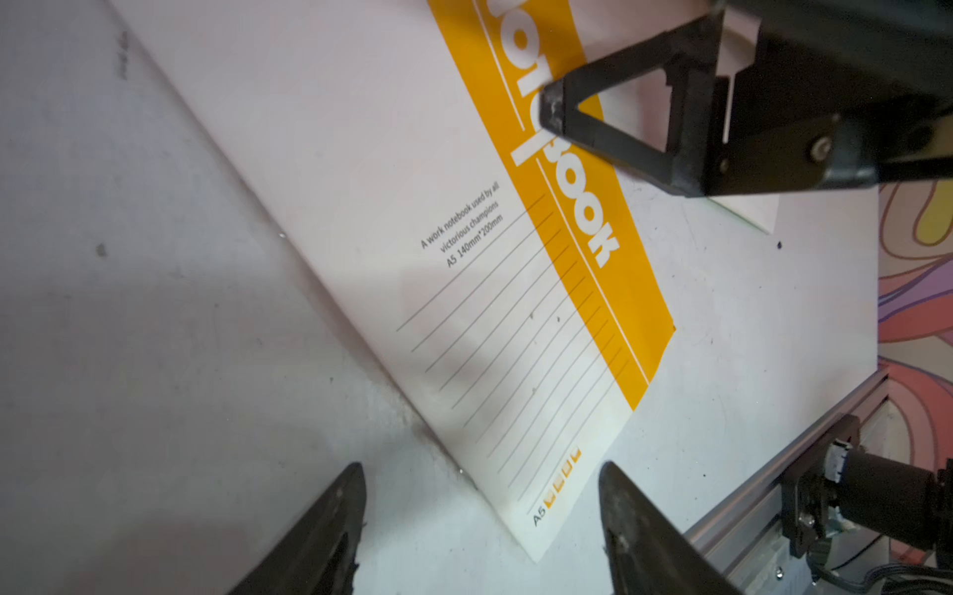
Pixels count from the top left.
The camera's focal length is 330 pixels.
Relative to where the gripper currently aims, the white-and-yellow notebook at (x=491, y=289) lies 5 millimetres right and 31 millimetres up.
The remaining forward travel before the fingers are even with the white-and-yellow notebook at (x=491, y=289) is 53 millimetres.
